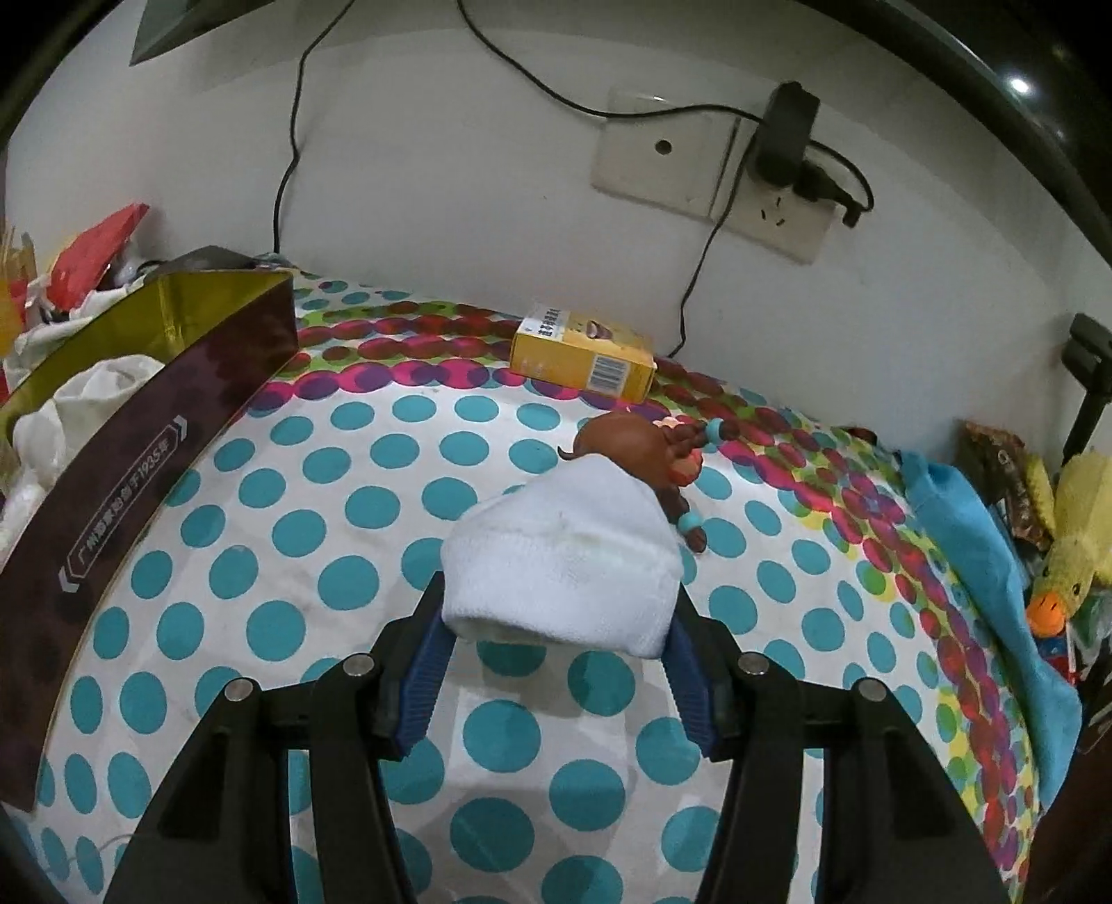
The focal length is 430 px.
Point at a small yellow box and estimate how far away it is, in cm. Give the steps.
Position in the image: (584, 351)
Edge pixels: (516, 335), (654, 373)
Size in the image = sqrt((654 - 516)^2 + (373 - 335)^2) = 143 px
Actual size ≈ 8.5 cm
Depth = focal length * actual size / size in the image = 430 * 8.5 / 143 = 25.6 cm
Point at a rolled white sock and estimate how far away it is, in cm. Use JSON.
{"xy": [563, 564], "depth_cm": 9.0}
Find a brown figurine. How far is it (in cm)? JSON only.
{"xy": [632, 445], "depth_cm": 17.0}
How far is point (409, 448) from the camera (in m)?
0.198
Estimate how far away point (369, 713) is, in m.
0.065
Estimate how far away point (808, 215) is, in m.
0.219
